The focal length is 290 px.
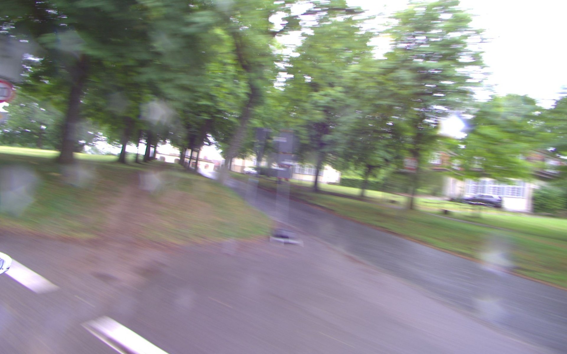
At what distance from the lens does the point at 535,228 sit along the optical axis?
47.7ft

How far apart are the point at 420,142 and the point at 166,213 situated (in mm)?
13378

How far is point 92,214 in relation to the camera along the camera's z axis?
6.46 meters

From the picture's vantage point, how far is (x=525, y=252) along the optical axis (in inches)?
349

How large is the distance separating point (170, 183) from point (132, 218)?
2586 mm

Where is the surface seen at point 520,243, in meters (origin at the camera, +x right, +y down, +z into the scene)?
(7.54, 1.79, 9.33)

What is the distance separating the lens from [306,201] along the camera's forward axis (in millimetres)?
21601

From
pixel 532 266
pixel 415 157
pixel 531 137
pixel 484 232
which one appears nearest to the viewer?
pixel 532 266

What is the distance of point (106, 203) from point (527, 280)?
416 inches

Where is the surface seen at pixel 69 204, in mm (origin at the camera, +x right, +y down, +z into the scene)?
(-5000, 433, 6777)

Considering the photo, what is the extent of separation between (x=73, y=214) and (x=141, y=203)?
1.49 metres

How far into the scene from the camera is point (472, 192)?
39.1 meters

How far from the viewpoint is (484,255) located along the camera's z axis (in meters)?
9.40

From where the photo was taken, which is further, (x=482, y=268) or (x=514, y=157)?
(x=514, y=157)

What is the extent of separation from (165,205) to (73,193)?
85.1 inches

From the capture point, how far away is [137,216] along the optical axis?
22.9 feet

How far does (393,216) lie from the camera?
566 inches

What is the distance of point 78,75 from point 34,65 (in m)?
3.52

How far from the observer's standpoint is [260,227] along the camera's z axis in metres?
8.75

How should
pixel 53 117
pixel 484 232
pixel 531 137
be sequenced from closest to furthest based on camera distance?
1. pixel 484 232
2. pixel 531 137
3. pixel 53 117

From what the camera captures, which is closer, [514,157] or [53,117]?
[514,157]

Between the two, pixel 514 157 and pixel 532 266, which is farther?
pixel 514 157

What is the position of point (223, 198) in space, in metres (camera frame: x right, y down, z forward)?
(-1.97, 0.41, 9.43)
